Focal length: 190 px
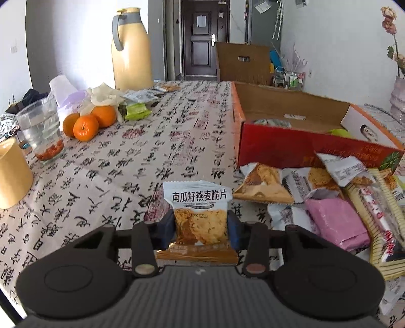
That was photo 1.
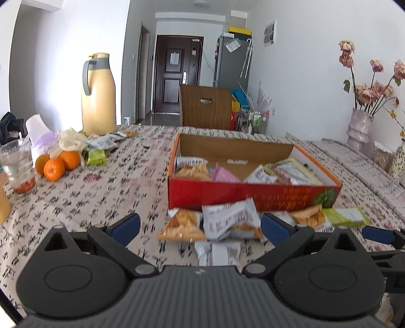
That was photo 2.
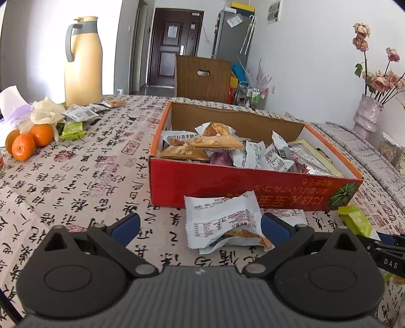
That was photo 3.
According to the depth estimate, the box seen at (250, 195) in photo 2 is 28.3 cm from the camera.
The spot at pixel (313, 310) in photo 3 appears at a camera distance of 3.4 cm.
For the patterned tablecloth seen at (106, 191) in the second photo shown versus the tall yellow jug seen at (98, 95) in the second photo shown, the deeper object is the tall yellow jug.
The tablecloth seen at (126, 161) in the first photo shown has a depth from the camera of 26.5 cm.
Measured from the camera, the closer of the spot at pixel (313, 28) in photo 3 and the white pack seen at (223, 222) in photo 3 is the white pack seen at (223, 222) in photo 3.
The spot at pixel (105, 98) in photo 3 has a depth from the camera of 58.2 cm.
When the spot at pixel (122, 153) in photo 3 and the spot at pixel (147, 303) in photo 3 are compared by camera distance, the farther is the spot at pixel (122, 153) in photo 3.
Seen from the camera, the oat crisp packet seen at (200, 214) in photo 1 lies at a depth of 13.3 cm.
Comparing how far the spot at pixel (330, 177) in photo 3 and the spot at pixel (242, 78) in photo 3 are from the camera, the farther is the spot at pixel (242, 78) in photo 3.
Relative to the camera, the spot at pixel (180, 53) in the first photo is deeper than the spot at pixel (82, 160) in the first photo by 373.0 cm.
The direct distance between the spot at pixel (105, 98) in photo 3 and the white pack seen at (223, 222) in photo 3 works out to 62.3 cm.
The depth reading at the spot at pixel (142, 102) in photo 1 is 40.4 cm.
